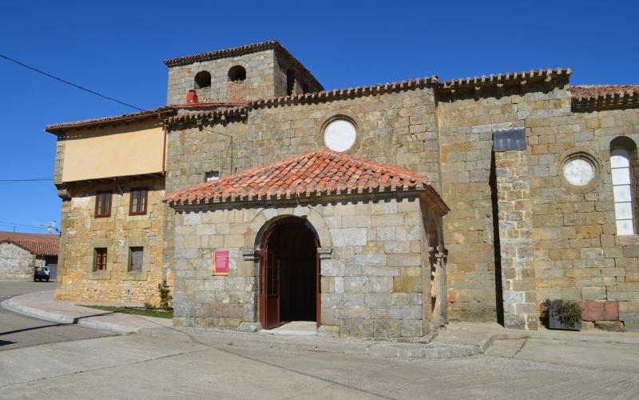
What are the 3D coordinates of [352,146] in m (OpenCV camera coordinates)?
(1.02, -1.64, 15.17)

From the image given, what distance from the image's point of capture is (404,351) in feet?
27.6

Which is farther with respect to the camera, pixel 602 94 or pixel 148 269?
pixel 148 269

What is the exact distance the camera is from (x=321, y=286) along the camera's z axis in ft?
33.0

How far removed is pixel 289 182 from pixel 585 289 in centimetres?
824

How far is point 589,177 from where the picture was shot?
520 inches

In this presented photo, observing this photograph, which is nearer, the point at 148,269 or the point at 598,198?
the point at 598,198

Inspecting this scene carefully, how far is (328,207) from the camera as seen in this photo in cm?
1023

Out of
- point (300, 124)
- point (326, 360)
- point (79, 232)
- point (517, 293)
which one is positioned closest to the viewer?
point (326, 360)

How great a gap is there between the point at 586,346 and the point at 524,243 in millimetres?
3115

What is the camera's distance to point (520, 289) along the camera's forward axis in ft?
41.2

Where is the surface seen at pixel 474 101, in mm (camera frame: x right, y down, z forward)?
(4559, -2910, 14508)

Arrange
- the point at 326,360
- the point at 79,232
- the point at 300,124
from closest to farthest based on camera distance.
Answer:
the point at 326,360 → the point at 300,124 → the point at 79,232

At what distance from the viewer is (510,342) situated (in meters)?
10.7

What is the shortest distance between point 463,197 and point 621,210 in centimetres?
407

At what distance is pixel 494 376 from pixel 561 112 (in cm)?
926

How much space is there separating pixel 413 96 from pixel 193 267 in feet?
26.5

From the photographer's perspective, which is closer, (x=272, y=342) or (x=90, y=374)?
(x=90, y=374)

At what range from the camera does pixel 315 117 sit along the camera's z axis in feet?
51.8

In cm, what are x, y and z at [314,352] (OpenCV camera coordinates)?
(-9, 274, 884)

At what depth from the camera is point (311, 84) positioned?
27.6m

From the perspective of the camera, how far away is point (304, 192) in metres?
10.2

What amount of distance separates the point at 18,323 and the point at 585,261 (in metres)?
14.6
